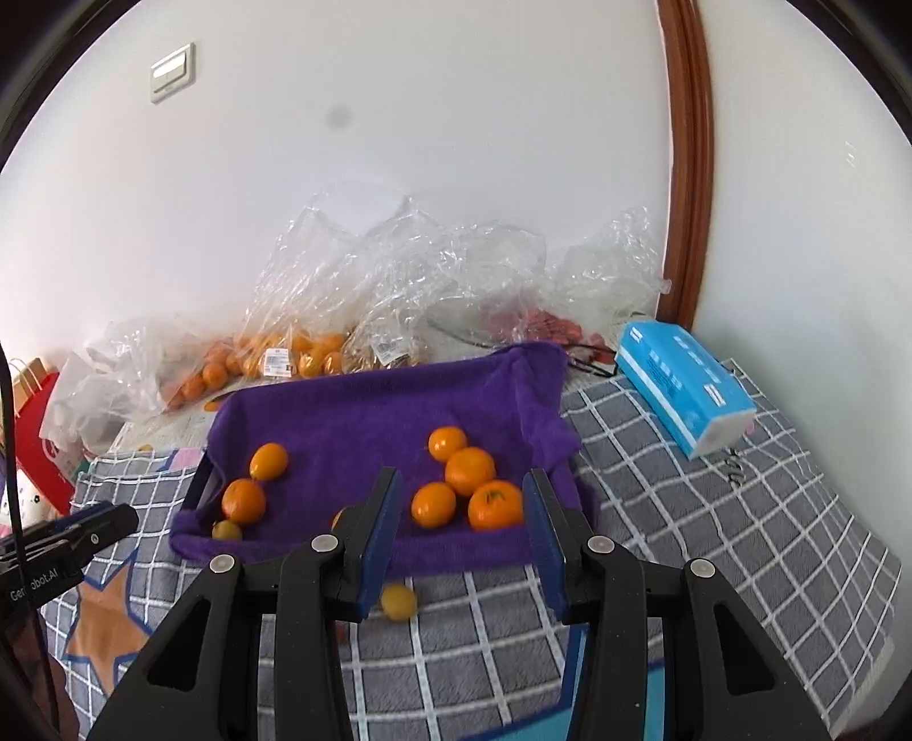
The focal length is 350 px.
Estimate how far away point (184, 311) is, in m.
0.437
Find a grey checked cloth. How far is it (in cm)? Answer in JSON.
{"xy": [717, 508], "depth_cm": 22.2}
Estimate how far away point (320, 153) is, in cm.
36.0
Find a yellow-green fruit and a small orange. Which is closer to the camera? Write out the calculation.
Yellow-green fruit: pixel (397, 600), depth ≈ 19.1 cm
Small orange: pixel (470, 467), depth ≈ 25.9 cm
Compare the depths: 19.1 < 25.9
Closer to the camera: yellow-green fruit
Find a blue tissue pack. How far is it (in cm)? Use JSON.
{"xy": [698, 399], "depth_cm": 25.6}
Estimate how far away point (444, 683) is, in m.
0.155
